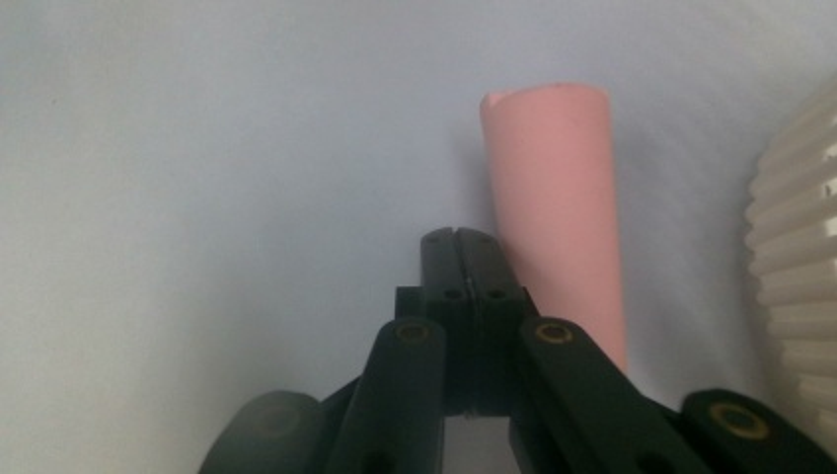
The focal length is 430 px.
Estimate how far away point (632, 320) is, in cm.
11.3
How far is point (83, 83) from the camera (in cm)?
15.2
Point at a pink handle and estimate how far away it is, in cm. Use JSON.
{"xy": [559, 212], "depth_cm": 8.1}
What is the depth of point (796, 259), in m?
0.094
